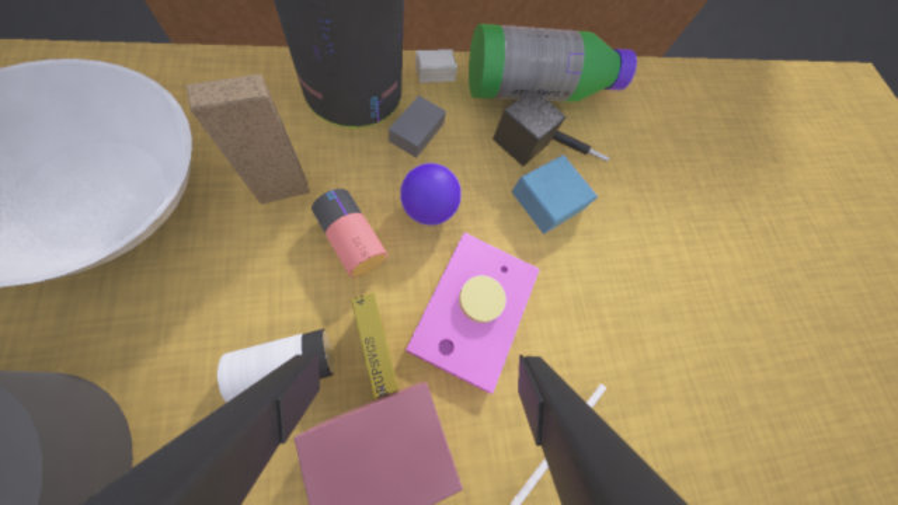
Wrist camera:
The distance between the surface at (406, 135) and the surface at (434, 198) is 2.7 inches.
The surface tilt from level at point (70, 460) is 90 degrees.
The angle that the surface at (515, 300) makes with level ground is 0 degrees.
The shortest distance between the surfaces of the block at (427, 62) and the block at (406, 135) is 1.0 inches.
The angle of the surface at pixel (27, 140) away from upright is 48 degrees.
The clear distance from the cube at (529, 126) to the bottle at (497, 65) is 0.2 inches.
